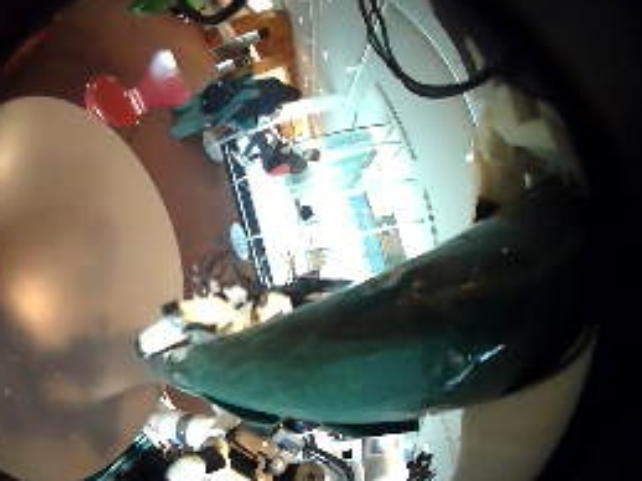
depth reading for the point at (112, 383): 0.14 meters
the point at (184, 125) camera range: 1.66 meters
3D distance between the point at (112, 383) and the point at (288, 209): 3.11 meters
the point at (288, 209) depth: 3.14 meters
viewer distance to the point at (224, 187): 2.72 meters
